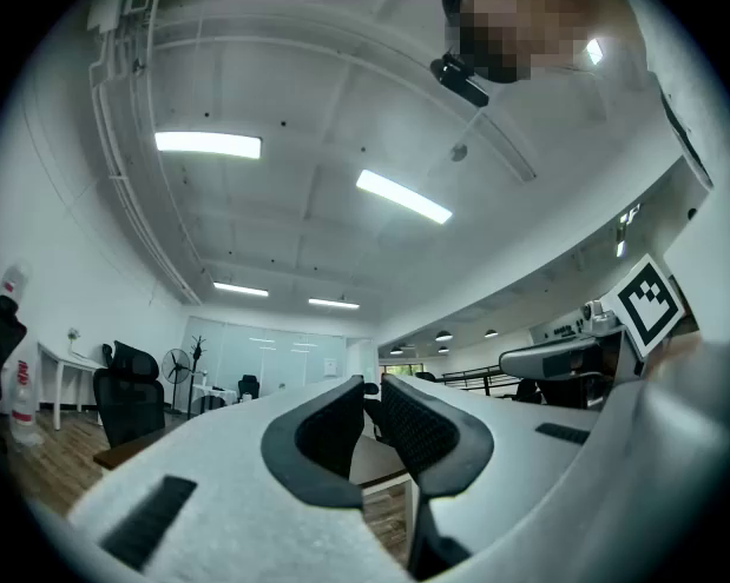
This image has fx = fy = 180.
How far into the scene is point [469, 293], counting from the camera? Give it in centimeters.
It's about 279.1 cm away.

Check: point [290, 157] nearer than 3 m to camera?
Yes

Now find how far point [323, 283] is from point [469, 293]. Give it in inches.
About 131.9 in apart.

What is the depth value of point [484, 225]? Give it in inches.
That's 102.8 in.

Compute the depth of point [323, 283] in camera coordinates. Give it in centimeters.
That's 452.3 cm.

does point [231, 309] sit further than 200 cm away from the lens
Yes

